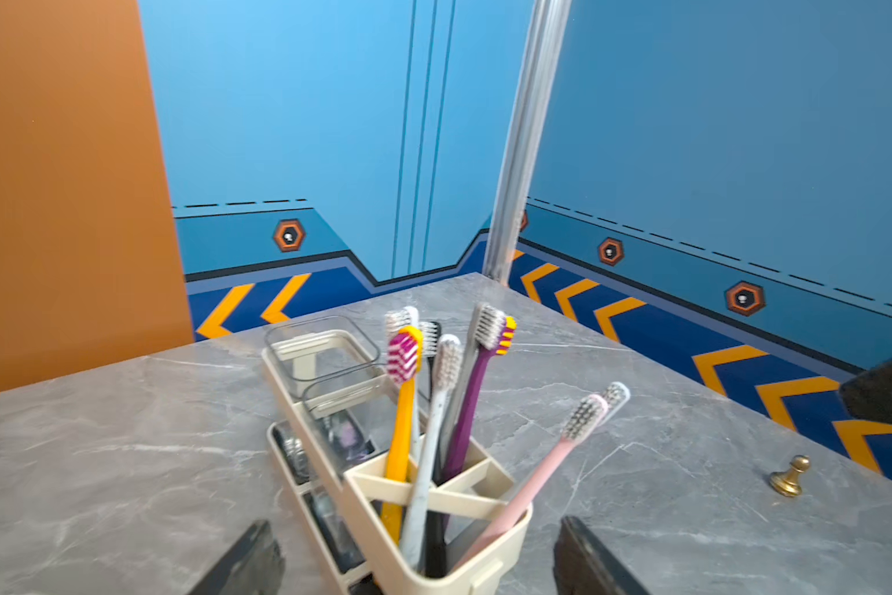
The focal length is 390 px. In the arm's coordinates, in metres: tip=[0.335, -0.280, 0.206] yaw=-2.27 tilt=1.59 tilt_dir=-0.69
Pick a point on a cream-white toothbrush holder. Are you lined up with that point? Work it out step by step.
Cream-white toothbrush holder: pixel (481, 561)
Where the gripper would land, going straight down: below the image
Offset right in the image ≈ 0.039 m
Offset up in the image ≈ 0.053 m
Image right, in the arm's axes = (cos(yaw), sin(yaw)) = (cos(-2.27), sin(-2.27)) = (-0.644, -0.765)
Image up, in the arm's axes = (-sin(yaw), cos(yaw)) = (0.765, -0.644)
Move = offset right × image right + offset up × image up = 0.039 × (-0.644, -0.765) + 0.053 × (0.765, -0.644) = (0.015, -0.064) m
New position = tip + move = (0.335, -0.280) + (0.015, -0.064) = (0.350, -0.344) m
Distance to move = √(0.015² + (-0.064)²) = 0.066 m
Lined up (within 0.02 m)? 0.066 ≥ 0.02, so no
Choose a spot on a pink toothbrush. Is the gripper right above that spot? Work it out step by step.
Pink toothbrush: pixel (543, 473)
Where the gripper would land, going straight down: below the image
Offset right in the image ≈ 0.064 m
Offset up in the image ≈ 0.071 m
Image right, in the arm's axes = (cos(yaw), sin(yaw)) = (cos(-2.27), sin(-2.27)) = (-0.644, -0.765)
Image up, in the arm's axes = (-sin(yaw), cos(yaw)) = (0.765, -0.644)
Move = offset right × image right + offset up × image up = 0.064 × (-0.644, -0.765) + 0.071 × (0.765, -0.644) = (0.013, -0.095) m
New position = tip + move = (0.335, -0.280) + (0.013, -0.095) = (0.348, -0.375) m
Distance to move = √(0.013² + (-0.095)²) = 0.096 m
Lined up (within 0.02 m)? 0.096 ≥ 0.02, so no
